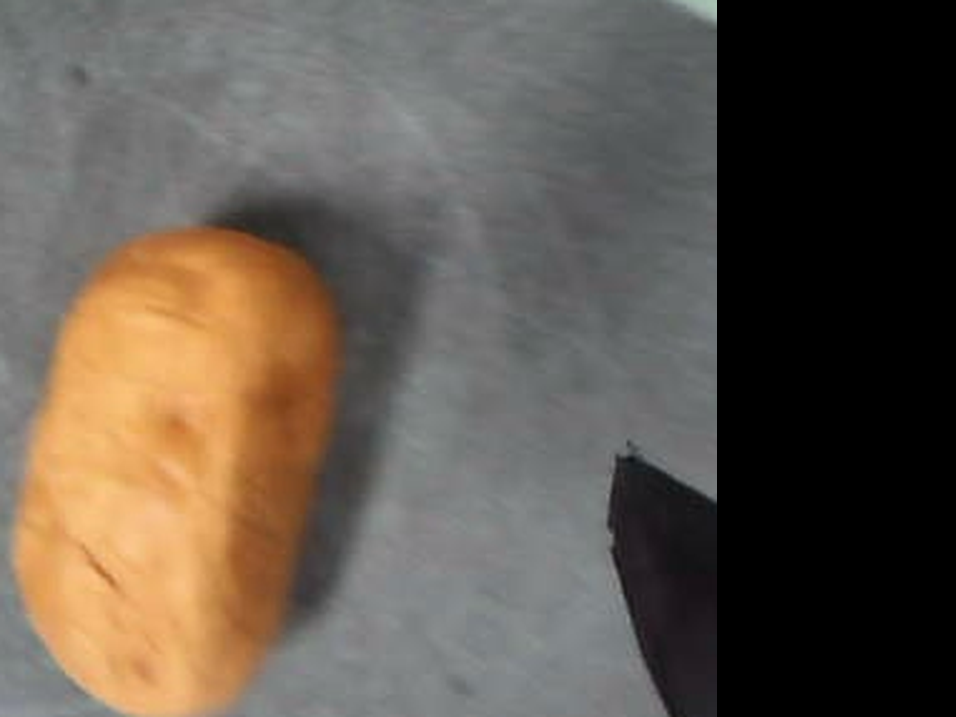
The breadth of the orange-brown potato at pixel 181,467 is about 55 mm.
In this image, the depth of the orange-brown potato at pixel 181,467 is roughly 191 mm.
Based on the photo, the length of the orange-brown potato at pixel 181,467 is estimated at 88 mm.
